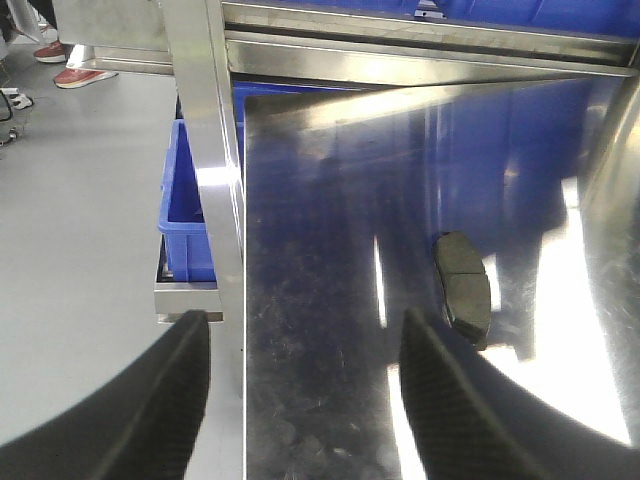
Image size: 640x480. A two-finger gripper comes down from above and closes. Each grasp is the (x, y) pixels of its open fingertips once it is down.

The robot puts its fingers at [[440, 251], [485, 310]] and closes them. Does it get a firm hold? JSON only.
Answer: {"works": false, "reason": "too_narrow"}

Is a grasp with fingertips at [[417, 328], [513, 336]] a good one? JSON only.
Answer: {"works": false, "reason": "slips"}

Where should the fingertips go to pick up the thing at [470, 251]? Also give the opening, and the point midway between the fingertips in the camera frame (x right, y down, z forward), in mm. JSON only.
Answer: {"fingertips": [[427, 281], [499, 284]], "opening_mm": 57, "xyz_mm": [125, 52, 393]}

